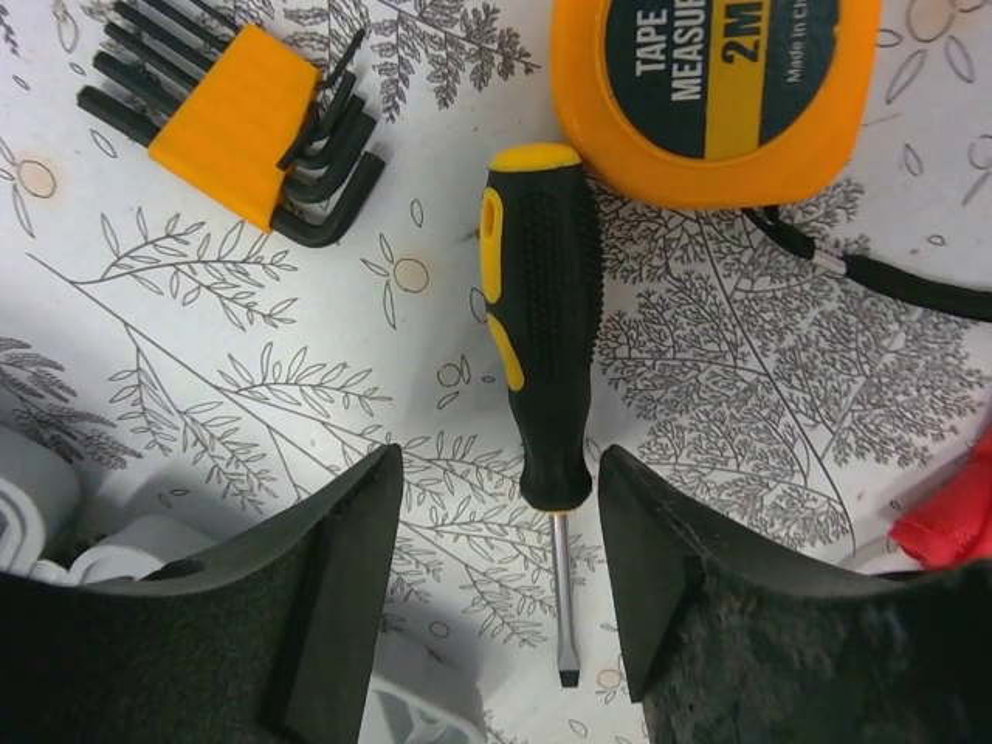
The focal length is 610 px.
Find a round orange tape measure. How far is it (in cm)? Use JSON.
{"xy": [701, 104], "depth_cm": 10.9}
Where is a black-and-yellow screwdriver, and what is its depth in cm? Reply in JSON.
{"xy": [543, 248], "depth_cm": 11.6}
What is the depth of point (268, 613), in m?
0.066
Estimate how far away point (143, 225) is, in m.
0.140
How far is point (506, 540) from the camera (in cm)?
16.9
